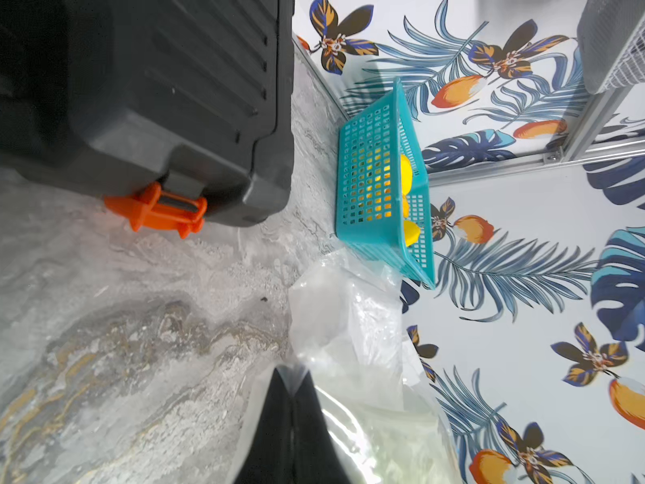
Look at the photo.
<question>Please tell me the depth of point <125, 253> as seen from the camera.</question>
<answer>It's about 147 millimeters away.</answer>
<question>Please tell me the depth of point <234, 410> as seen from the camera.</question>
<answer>It's about 220 millimeters away.</answer>
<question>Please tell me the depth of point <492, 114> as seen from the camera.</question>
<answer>It's about 582 millimeters away.</answer>
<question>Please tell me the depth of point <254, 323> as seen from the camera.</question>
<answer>It's about 246 millimeters away.</answer>
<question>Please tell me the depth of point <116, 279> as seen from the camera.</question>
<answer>It's about 143 millimeters away.</answer>
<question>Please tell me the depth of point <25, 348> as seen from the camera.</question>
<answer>It's about 109 millimeters away.</answer>
